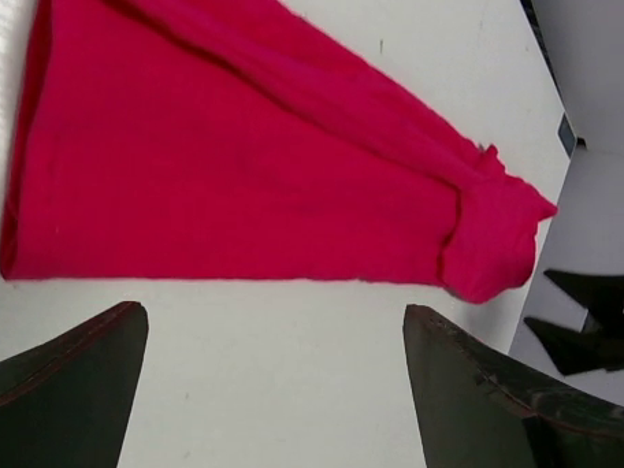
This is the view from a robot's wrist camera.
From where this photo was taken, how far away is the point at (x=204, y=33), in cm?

The distance between the lens and the point at (x=204, y=33) is 26.7 centimetres.

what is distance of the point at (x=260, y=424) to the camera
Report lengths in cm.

From the lens, the point at (x=260, y=424) is about 40.2 centimetres away.

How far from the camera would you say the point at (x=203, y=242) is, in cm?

Along the camera's viewing axis, the point at (x=203, y=242) is 31.3 centimetres out.

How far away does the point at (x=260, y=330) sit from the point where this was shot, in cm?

The point at (x=260, y=330) has a depth from the camera of 37.9 centimetres.

